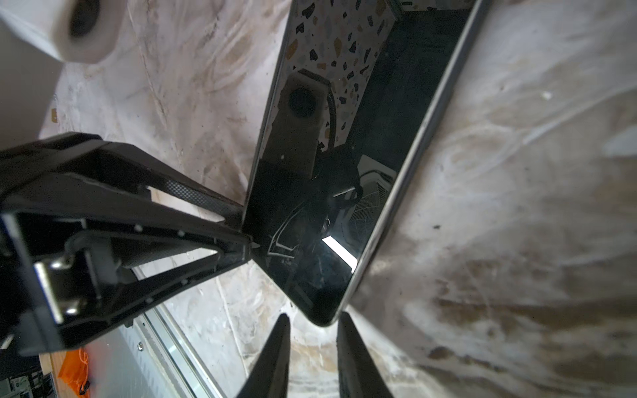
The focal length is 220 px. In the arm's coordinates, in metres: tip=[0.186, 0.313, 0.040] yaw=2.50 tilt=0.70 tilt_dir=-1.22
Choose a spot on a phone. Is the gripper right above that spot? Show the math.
Phone: pixel (372, 60)
Going straight down, the gripper lands at: (321, 315)
Error right in the picture ≈ 0.018 m
Error up in the picture ≈ 0.100 m
Picture right, in the arm's axes = (cos(yaw), sin(yaw)) = (cos(2.50), sin(2.50)) = (-0.801, 0.598)
Picture up, in the arm's axes = (-sin(yaw), cos(yaw)) = (-0.598, -0.801)
Move = error right × picture right + error up × picture up = 0.018 × (-0.801, 0.598) + 0.100 × (-0.598, -0.801) = (-0.074, -0.069) m
Goal = tip + move = (0.186, 0.313) + (-0.074, -0.069) = (0.112, 0.244) m
Distance to move = √((-0.074)² + (-0.069)²) = 0.101 m
Lined up (within 0.02 m)? 0.101 ≥ 0.02, so no
